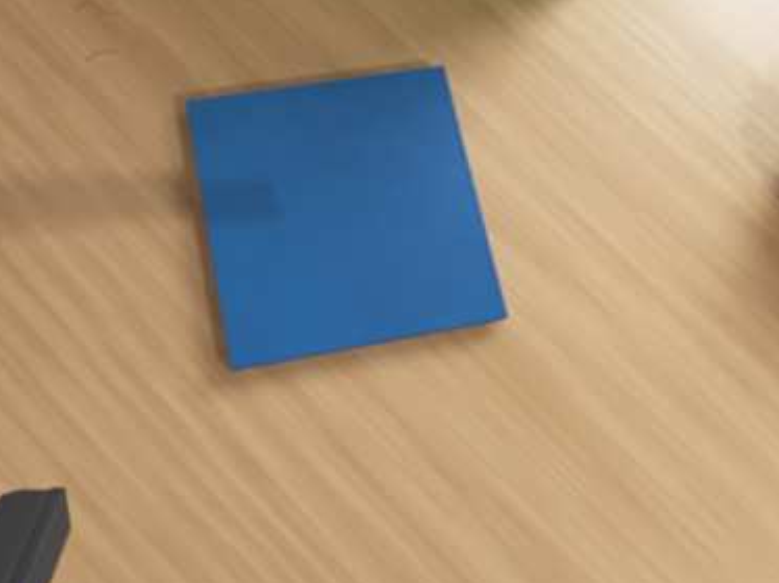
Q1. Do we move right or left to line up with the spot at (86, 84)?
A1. left

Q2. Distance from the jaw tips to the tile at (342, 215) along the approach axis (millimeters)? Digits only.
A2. 93

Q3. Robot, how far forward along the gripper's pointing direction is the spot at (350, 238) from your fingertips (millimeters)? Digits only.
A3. 90

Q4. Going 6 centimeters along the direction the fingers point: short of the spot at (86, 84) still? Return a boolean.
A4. True

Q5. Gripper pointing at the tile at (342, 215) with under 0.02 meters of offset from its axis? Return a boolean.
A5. True

